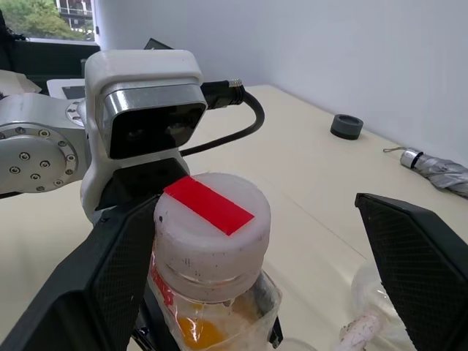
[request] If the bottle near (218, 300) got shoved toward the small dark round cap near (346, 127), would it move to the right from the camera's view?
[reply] Yes.
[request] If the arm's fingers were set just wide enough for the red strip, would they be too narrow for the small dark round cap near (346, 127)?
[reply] Yes.
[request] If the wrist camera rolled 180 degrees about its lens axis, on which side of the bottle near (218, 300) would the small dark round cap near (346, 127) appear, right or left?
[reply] Left.
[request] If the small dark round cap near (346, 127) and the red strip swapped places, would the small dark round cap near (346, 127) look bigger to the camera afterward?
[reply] Yes.
